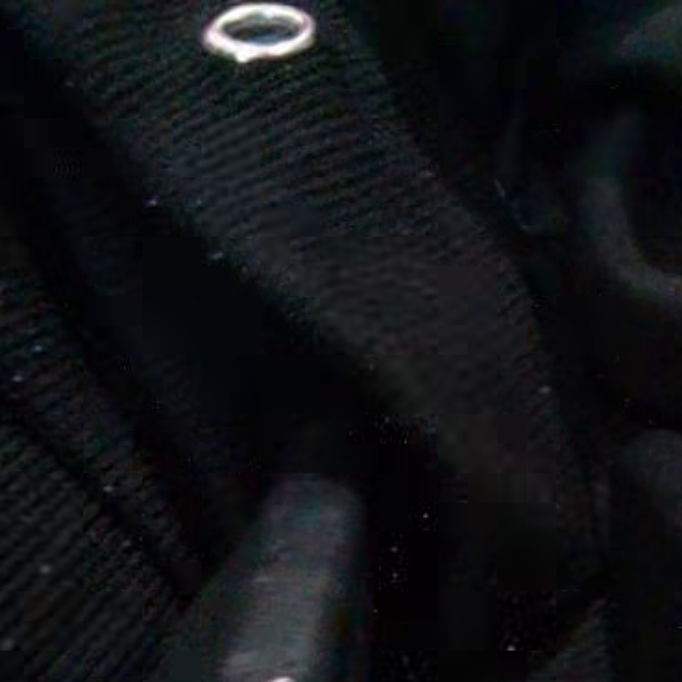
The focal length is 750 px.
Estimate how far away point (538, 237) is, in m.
0.096
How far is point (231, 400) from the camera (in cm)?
8.7
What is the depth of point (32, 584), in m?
0.076
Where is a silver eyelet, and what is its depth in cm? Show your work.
Location: (250, 32)
Opposite edges: (204, 34), (315, 34)
Apparent size = 315 - 204 = 111 px
Real size ≈ 1.0 cm
Distance from the camera = focal length · real size / apparent size = 750 · 1.0 / 111 = 6.8 cm
